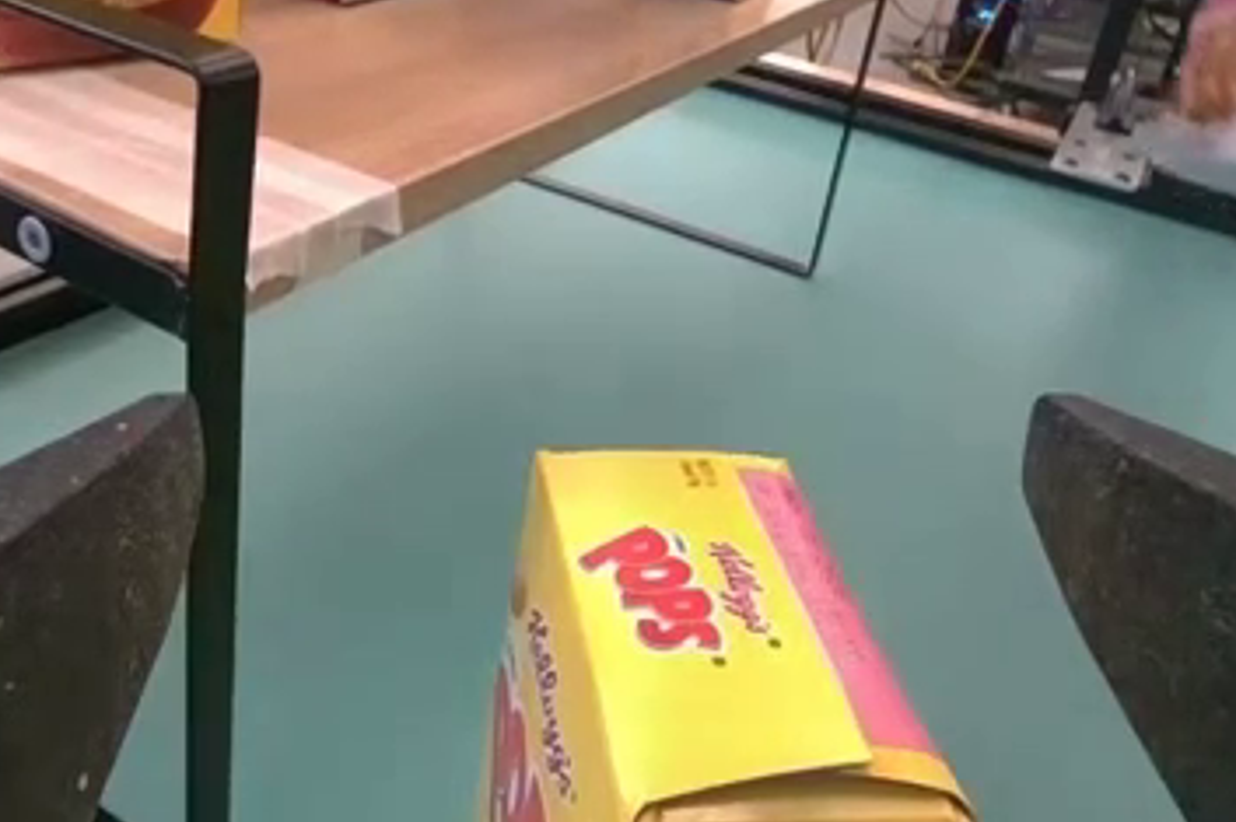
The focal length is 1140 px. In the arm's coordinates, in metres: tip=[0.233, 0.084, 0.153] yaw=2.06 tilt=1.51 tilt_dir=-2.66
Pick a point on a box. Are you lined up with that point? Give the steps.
Box: pixel (719, 652)
Spot straight below the gripper: below the picture
Offset right in the picture ≈ 0.022 m
Offset up in the picture ≈ 0.018 m
Picture right, in the arm's axes = (cos(yaw), sin(yaw)) = (cos(2.06), sin(2.06)) = (-0.470, 0.883)
Picture up, in the arm's axes = (-sin(yaw), cos(yaw)) = (-0.883, -0.470)
Move = offset right * picture right + offset up * picture up = 0.022 * (-0.470, 0.883) + 0.018 * (-0.883, -0.470) = (-0.026, 0.011) m
Target = tip + move = (0.233, 0.084) + (-0.026, 0.011) = (0.207, 0.095) m
Distance to move = sqrt((-0.026)^2 + 0.011^2) = 0.028 m
Lined up (within 0.02 m)? 0.028 >= 0.02, so no
